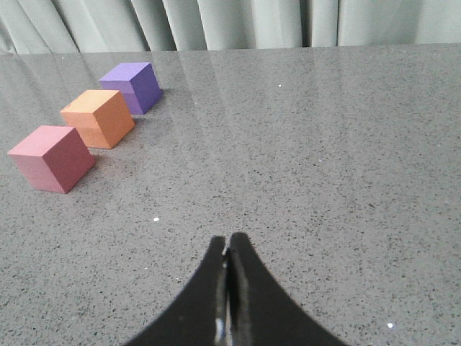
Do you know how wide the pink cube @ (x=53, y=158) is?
That'd be about 8 cm.

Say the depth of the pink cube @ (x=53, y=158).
Roughly 42 cm.

